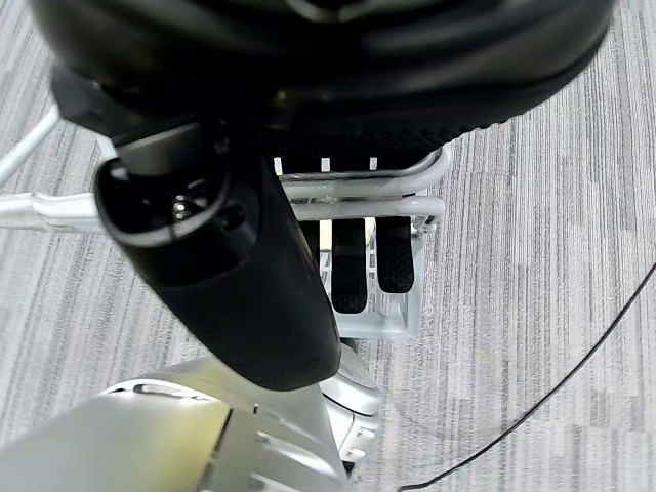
The point at column 115, row 312 is how far from the camera? Tell me briefly.
=> It's 63 cm away.
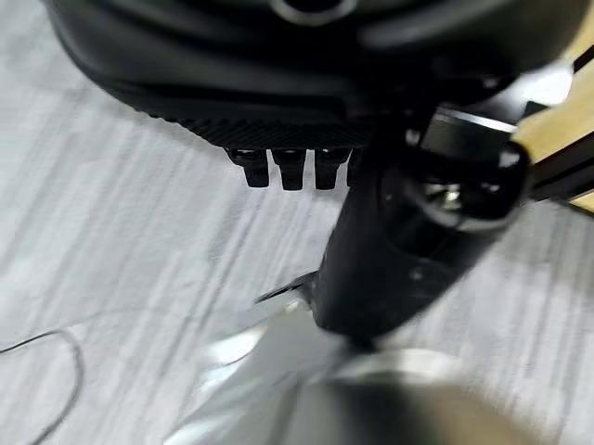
The point at column 355, row 162 is how far from the camera? Tell me briefly.
=> It's 12 cm away.
